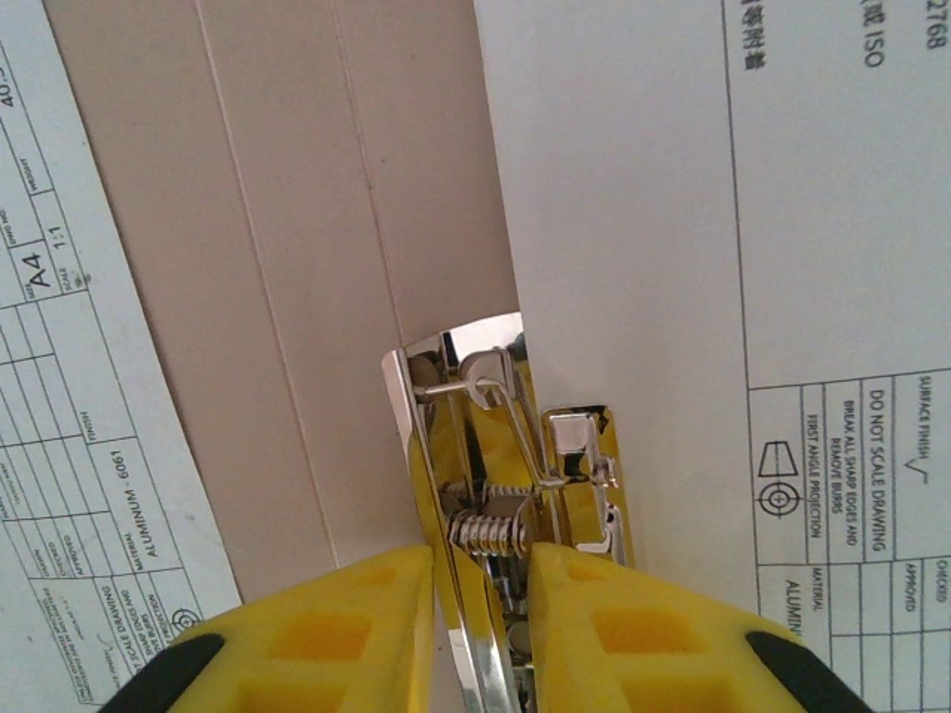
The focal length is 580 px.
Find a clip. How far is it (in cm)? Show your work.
Location: (507, 479)
Endpoints: (425, 535), (621, 487)
Apparent size = √((621 - 425)² + (535 - 487)²) = 202 px
Physical size ≈ 3.1 cm
Depth = focal length · physical size / apparent size = 580 · 3.1 / 202 = 8.9 cm
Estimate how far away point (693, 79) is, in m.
0.07
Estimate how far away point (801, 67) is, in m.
0.07
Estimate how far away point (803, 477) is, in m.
0.08
